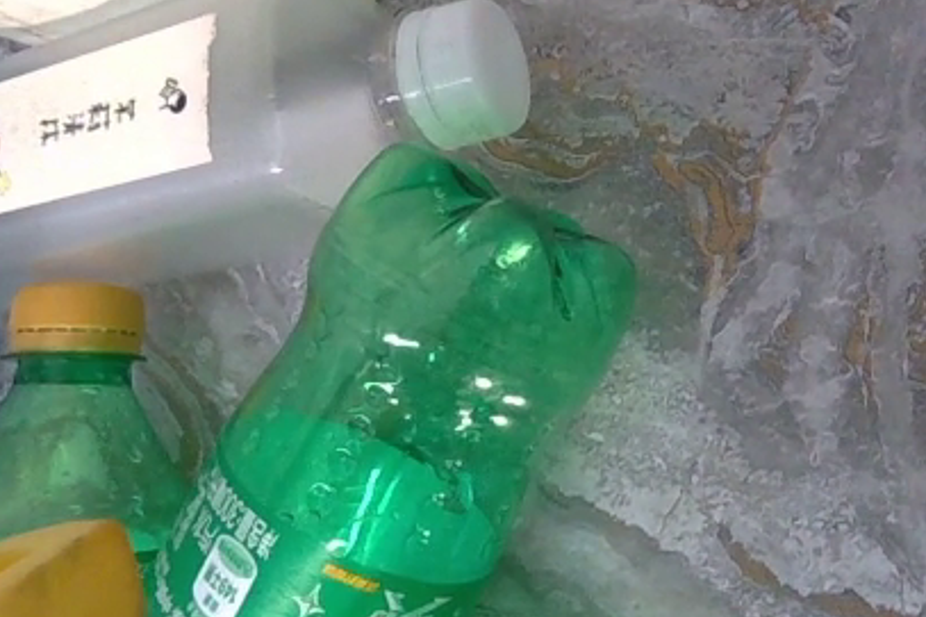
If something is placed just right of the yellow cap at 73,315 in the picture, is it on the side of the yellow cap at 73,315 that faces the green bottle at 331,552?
Yes.

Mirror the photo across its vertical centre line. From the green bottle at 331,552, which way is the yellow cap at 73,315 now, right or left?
Right.

